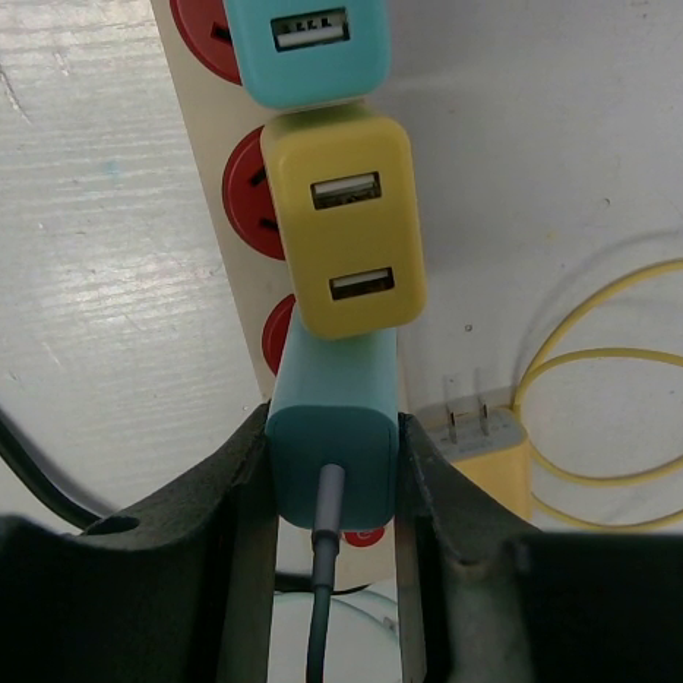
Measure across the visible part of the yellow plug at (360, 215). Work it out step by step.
Actual span ≈ 2.5 cm
Endpoints: (281, 233), (416, 203)
Span in the image = sqrt((416 - 281)^2 + (233 - 203)^2) = 138 px
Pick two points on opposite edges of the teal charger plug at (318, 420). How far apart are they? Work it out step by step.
Actual span ≈ 2.7 cm
Endpoints: (267, 416), (397, 427)
Span in the image = sqrt((397 - 267)^2 + (427 - 416)^2) = 130 px
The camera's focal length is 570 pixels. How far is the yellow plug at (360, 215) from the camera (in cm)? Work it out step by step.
Depth = focal length * actual span / span in the image = 570 * 2.5 / 138 = 10.3 cm
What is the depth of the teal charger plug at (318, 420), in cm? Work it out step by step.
Depth = focal length * actual span / span in the image = 570 * 2.7 / 130 = 11.8 cm
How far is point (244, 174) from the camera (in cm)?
14.1
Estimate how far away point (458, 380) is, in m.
0.221
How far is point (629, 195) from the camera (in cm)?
19.4
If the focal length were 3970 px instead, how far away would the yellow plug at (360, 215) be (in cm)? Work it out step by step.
Depth = focal length * actual span / span in the image = 3970 * 2.5 / 138 = 71.9 cm
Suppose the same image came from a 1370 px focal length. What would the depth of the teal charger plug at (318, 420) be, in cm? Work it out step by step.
Depth = focal length * actual span / span in the image = 1370 * 2.7 / 130 = 28.5 cm
